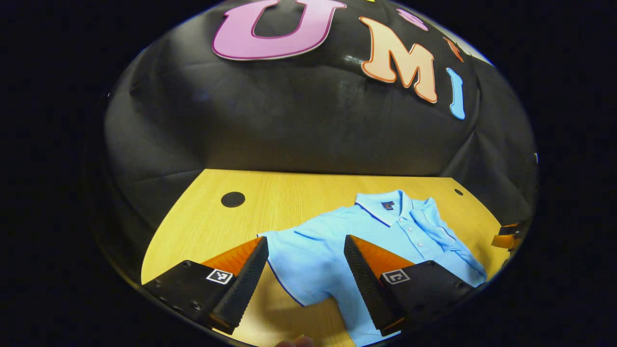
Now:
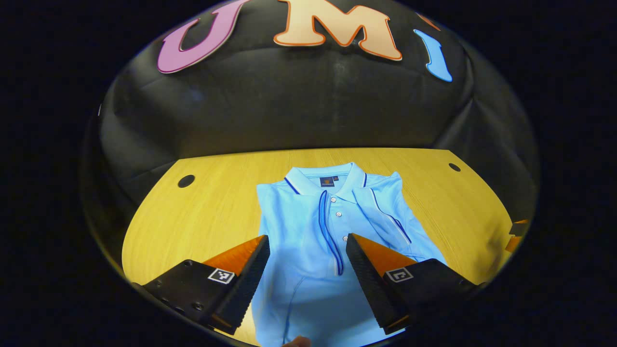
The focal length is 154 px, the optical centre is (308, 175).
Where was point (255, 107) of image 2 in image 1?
[323, 128]
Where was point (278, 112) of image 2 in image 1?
[342, 138]
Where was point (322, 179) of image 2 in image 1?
[383, 204]
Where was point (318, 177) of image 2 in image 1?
[380, 202]
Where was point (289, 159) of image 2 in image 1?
[343, 184]
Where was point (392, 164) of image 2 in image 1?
[420, 191]
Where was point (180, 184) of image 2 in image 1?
[225, 202]
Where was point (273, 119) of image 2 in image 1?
[336, 143]
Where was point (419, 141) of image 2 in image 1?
[431, 170]
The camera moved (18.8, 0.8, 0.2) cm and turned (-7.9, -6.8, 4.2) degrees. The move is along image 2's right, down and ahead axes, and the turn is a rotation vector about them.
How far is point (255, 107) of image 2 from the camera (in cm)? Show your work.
In image 1: (323, 128)
Lens distortion: too large to triangulate
Depth by eye ≈ 31.2 cm
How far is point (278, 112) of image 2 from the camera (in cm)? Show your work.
In image 1: (342, 138)
Lens distortion: too large to triangulate
Depth by eye ≈ 33.2 cm
